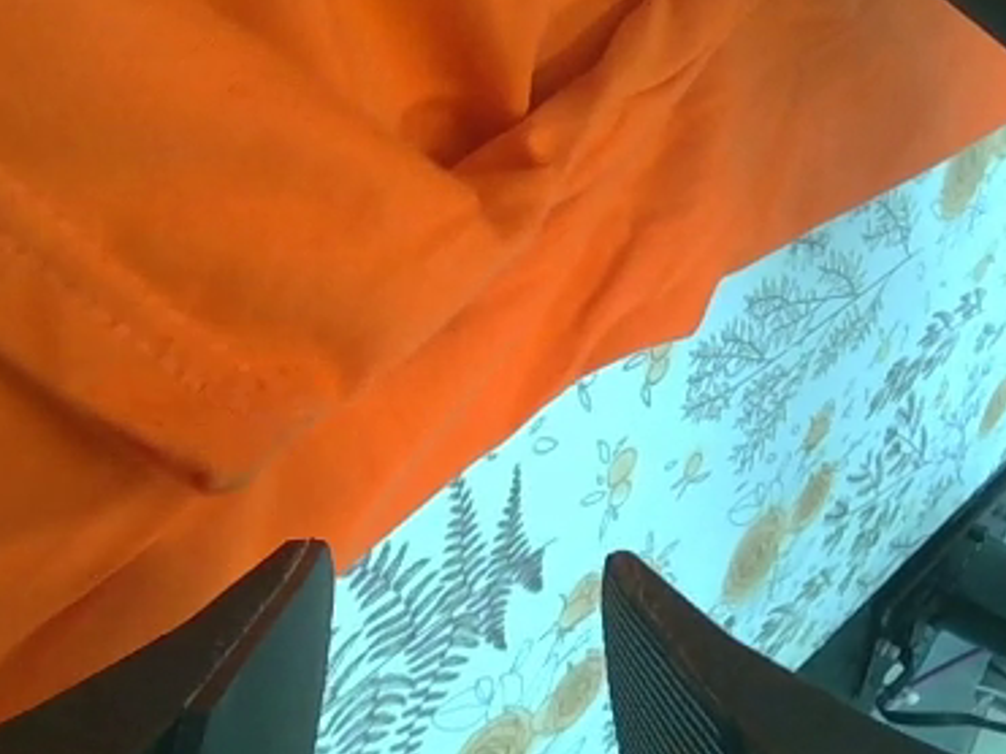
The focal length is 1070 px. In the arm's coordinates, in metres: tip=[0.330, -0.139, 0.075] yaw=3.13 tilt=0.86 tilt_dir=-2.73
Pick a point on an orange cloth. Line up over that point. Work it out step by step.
Orange cloth: pixel (142, 169)
Spot straight below the gripper: (285, 461)
Gap right in the picture ≈ -0.018 m
Gap up in the picture ≈ 0.052 m
Picture right, in the arm's axes = (cos(yaw), sin(yaw)) = (cos(3.13), sin(3.13)) = (-1.000, 0.012)
Picture up, in the arm's axes = (-sin(yaw), cos(yaw)) = (-0.012, -1.000)
Move = gap right × picture right + gap up × picture up = -0.018 × (-1.000, 0.012) + 0.052 × (-0.012, -1.000) = (0.017, -0.052) m
New position = tip + move = (0.330, -0.139) + (0.017, -0.052) = (0.347, -0.191) m
Distance to move = √(0.017² + (-0.052)²) = 0.055 m
Lined up before the move (within 0.02 m)? 0.055 ≥ 0.02, so no
